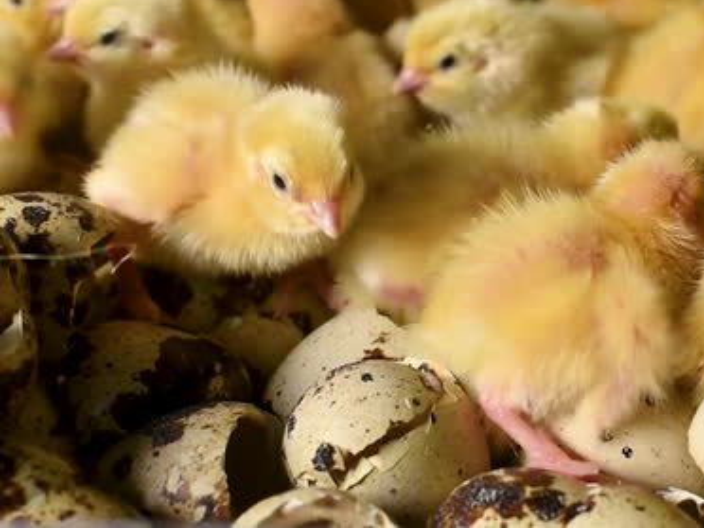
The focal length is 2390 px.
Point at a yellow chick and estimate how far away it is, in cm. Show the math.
Location: (468, 188)
Endpoints: (335, 267), (646, 108)
Size in pixels = √((646 - 335)² + (267 - 108)²) = 349 px
Physical size ≈ 5.8 cm
Distance from the camera = focal length · physical size / size in pixels = 2390 · 5.8 / 349 = 39.7 cm
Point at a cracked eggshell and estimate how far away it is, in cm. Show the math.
Location: (142, 377)
Endpoints: (65, 388), (243, 366)
Size in pixels = √((243 - 65)² + (388 - 366)²) = 179 px
Physical size ≈ 2.7 cm
Distance from the camera = focal length · physical size / size in pixels = 2390 · 2.7 / 179 = 36.1 cm
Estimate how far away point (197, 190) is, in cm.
40.2
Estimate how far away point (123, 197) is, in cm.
39.9
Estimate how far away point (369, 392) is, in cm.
34.6
